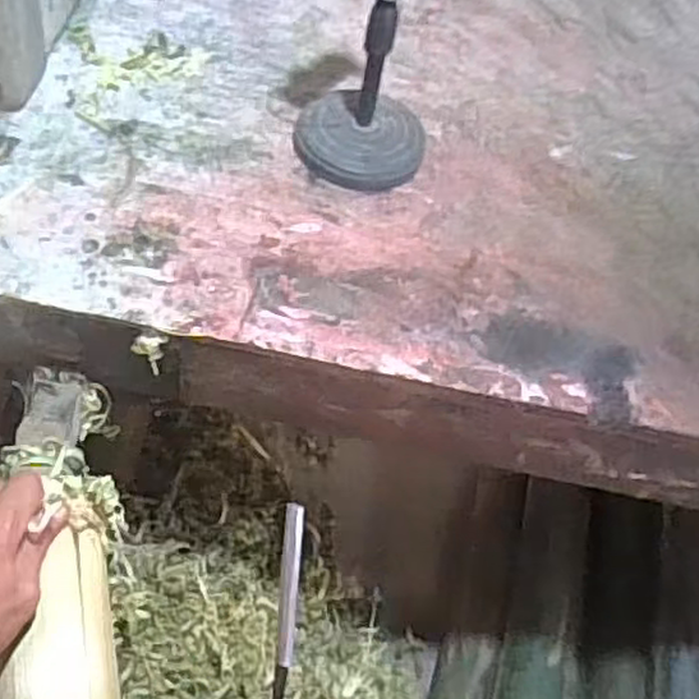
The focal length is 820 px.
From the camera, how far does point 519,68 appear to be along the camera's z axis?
81.4 centimetres

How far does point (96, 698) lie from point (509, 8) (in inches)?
29.07

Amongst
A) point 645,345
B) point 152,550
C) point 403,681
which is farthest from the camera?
point 403,681

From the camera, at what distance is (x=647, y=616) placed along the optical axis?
3.225ft

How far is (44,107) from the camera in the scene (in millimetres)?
675

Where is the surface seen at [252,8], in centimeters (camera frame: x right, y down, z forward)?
(-9.9, -32.9, 80.2)

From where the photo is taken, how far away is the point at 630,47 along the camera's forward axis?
2.811 feet

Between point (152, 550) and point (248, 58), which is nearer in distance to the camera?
point (248, 58)

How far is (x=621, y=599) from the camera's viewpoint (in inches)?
39.40

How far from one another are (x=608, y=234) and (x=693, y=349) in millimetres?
116

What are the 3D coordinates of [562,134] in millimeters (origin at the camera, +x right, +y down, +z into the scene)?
(177, -185, 773)

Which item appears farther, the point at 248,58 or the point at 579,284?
the point at 248,58

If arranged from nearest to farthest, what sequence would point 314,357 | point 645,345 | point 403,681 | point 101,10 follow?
point 314,357
point 645,345
point 101,10
point 403,681

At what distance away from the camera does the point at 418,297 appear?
64.2 cm

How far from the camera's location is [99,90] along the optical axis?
0.698 m

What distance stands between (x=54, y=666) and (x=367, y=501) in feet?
2.431

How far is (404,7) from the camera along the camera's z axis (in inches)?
33.05

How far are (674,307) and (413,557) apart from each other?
548 millimetres

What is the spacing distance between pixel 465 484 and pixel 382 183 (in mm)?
543

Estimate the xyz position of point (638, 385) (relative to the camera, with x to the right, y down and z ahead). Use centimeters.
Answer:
(19.8, 2.7, 63.4)

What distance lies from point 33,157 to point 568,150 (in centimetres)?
45.5

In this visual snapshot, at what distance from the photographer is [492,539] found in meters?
1.067

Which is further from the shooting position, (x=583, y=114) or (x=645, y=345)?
(x=583, y=114)
